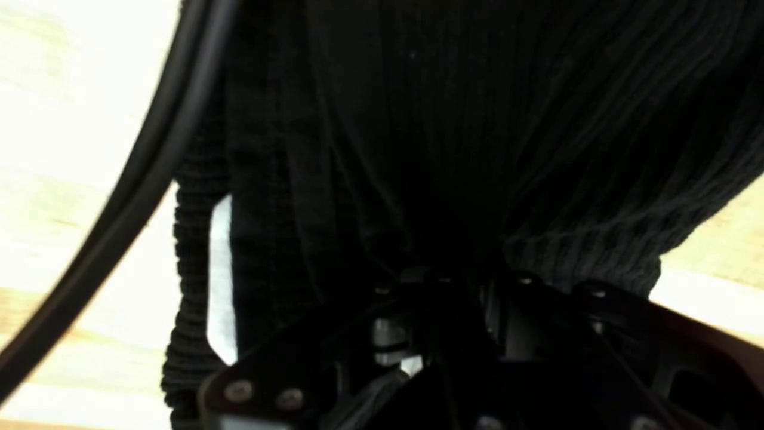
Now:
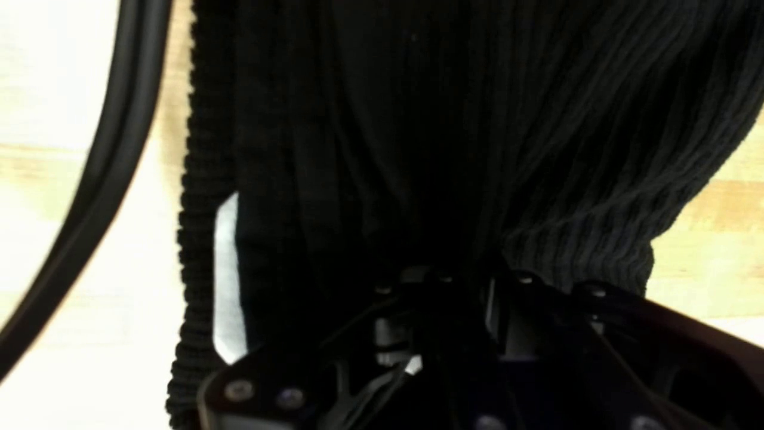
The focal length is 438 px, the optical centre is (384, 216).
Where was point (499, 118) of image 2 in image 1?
moved
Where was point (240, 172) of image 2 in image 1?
moved
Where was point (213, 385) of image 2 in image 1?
on the gripper
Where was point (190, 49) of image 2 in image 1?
out of view
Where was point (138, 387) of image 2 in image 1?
[52, 154]
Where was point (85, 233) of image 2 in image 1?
moved
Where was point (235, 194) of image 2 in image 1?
moved
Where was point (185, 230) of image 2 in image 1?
moved
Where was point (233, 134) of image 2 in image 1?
moved
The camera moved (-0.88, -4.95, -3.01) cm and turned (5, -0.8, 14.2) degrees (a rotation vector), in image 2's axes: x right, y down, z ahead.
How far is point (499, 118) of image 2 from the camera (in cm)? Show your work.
Same point in image 1: it moved, so can't triangulate
Depth by eye ≈ 14.9 cm
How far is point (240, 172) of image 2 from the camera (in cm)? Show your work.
Same point in image 1: it moved, so can't triangulate
Depth by eye ≈ 14.5 cm
